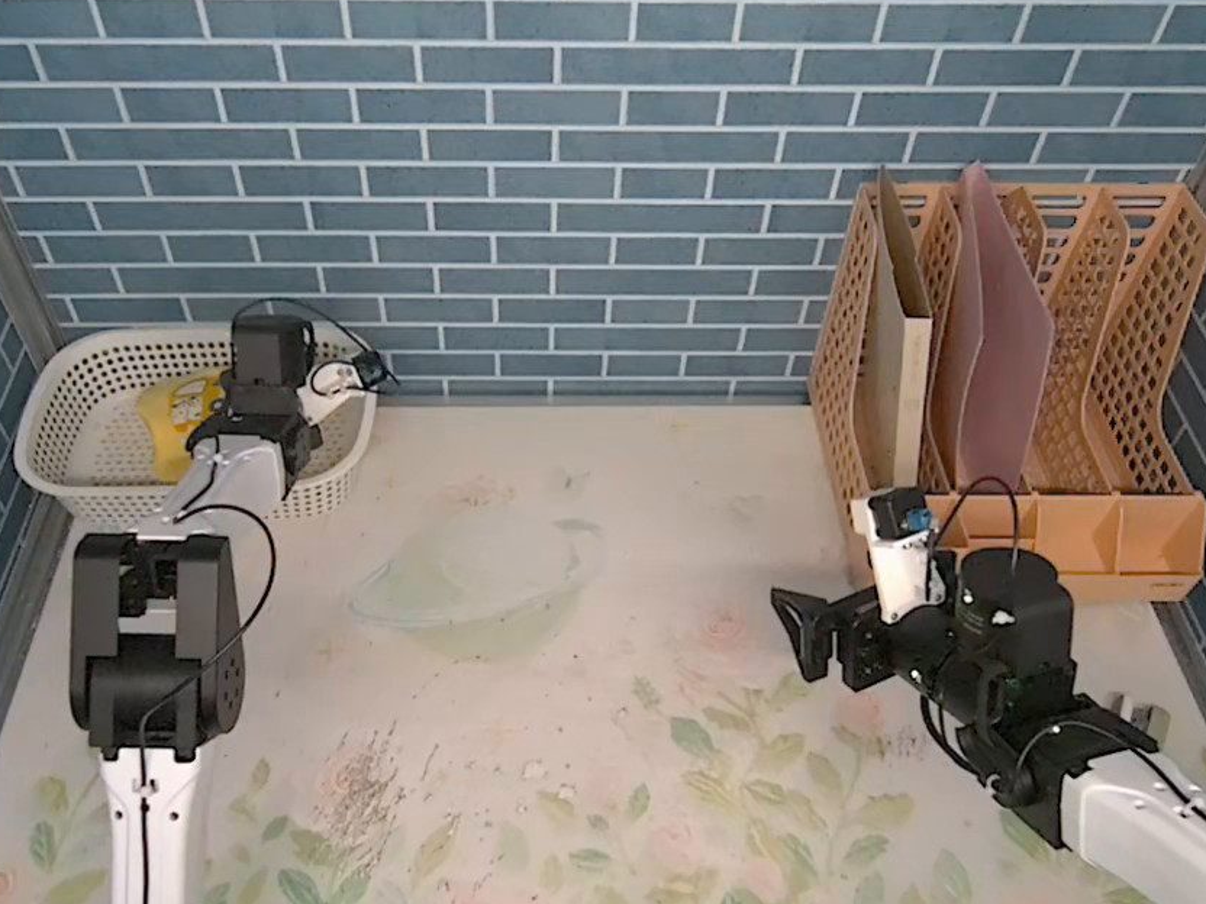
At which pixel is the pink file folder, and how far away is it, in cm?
(995, 328), 93.7 cm
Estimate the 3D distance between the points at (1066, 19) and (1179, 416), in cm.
43.6
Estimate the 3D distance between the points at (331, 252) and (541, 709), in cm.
51.6
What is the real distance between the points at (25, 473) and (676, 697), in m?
0.672
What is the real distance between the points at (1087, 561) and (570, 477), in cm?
52.7
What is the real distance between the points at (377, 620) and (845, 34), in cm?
68.9
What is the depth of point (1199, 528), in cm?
103.0
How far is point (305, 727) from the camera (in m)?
0.977
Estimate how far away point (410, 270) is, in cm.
113.1
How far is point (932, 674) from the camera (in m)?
0.734
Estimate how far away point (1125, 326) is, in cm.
116.0
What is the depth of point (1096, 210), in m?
1.060
